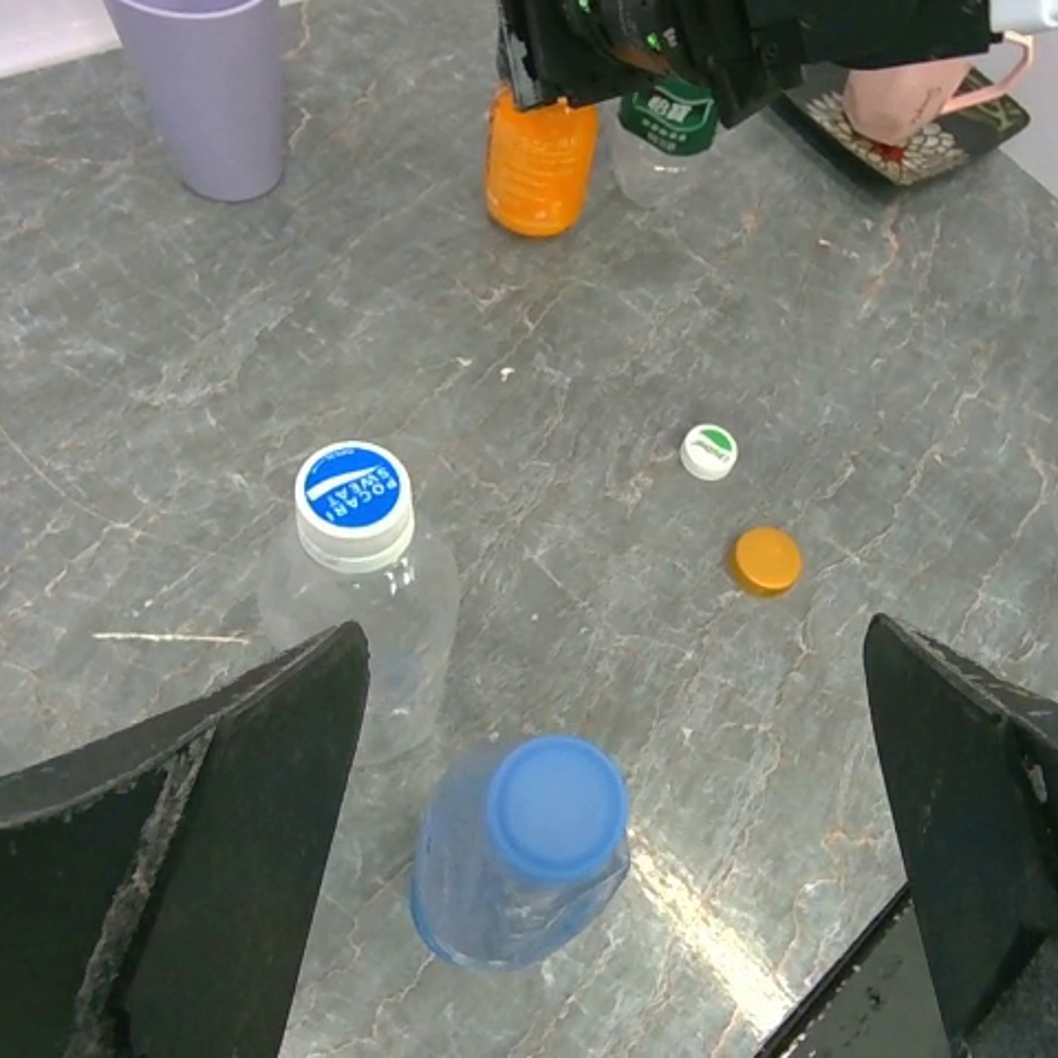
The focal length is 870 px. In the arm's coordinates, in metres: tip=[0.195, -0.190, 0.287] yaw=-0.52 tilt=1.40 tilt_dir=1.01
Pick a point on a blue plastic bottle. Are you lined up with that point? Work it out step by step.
Blue plastic bottle: pixel (521, 843)
Where the gripper would land if lowered straight down: (569, 732)
Error right in the image ≈ -0.009 m
Error up in the image ≈ -0.024 m
Image right, in the arm's axes = (cos(yaw), sin(yaw)) = (cos(-0.52), sin(-0.52)) = (0.868, -0.497)
Image up, in the arm's axes = (-sin(yaw), cos(yaw)) = (0.497, 0.868)
Move = error right * image right + error up * image up = -0.009 * (0.868, -0.497) + (-0.024) * (0.497, 0.868) = (-0.020, -0.016) m
Target = tip + move = (0.195, -0.190) + (-0.020, -0.016) = (0.175, -0.206) m
Distance to move = sqrt((-0.020)^2 + (-0.016)^2) = 0.026 m
Lined up (within 0.02 m)? 0.026 >= 0.02, so no
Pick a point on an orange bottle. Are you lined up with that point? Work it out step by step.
Orange bottle: pixel (541, 148)
Where the gripper would land if lowered straight down: (569, 732)
Error right in the image ≈ -0.007 m
Error up in the image ≈ 0.377 m
Image right, in the arm's axes = (cos(yaw), sin(yaw)) = (cos(-0.52), sin(-0.52)) = (0.868, -0.497)
Image up, in the arm's axes = (-sin(yaw), cos(yaw)) = (0.497, 0.868)
Move = error right * image right + error up * image up = -0.007 * (0.868, -0.497) + 0.377 * (0.497, 0.868) = (0.181, 0.331) m
Target = tip + move = (0.195, -0.190) + (0.181, 0.331) = (0.376, 0.141) m
Distance to move = sqrt(0.181^2 + 0.331^2) = 0.377 m
Lined up (within 0.02 m)? 0.377 >= 0.02, so no
